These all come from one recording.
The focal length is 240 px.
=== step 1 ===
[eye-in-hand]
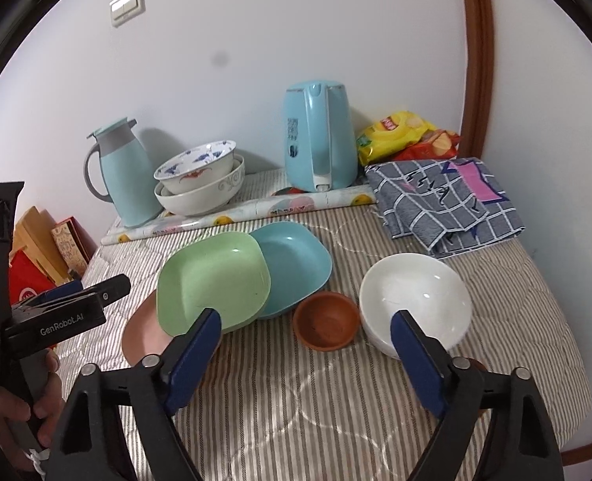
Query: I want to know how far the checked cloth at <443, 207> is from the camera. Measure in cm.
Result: roughly 34.0 cm
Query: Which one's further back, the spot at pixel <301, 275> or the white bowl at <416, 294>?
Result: the spot at pixel <301, 275>
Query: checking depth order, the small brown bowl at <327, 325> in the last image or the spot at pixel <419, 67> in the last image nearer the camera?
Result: the small brown bowl at <327, 325> in the last image
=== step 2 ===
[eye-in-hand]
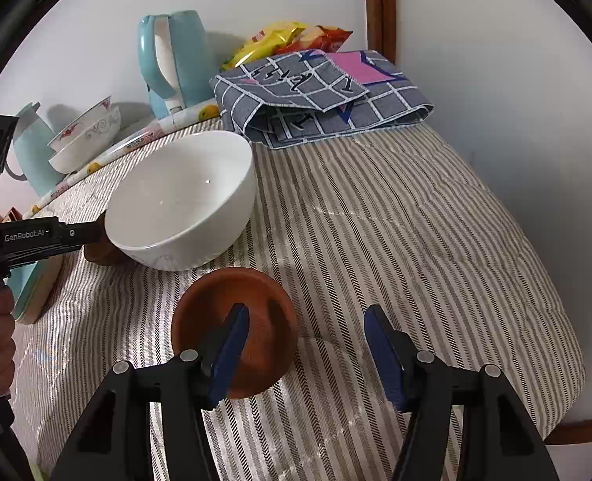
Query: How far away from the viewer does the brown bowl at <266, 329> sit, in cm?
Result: roughly 12.7 cm
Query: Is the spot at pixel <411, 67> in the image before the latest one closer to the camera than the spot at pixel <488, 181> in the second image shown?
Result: no
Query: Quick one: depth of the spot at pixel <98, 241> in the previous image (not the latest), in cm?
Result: roughly 66.5 cm
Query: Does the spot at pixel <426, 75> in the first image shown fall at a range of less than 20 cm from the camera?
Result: no
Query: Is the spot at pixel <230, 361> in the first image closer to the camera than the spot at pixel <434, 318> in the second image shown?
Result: no
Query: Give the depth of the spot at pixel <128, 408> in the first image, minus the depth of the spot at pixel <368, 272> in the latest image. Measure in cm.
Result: 3.9 cm
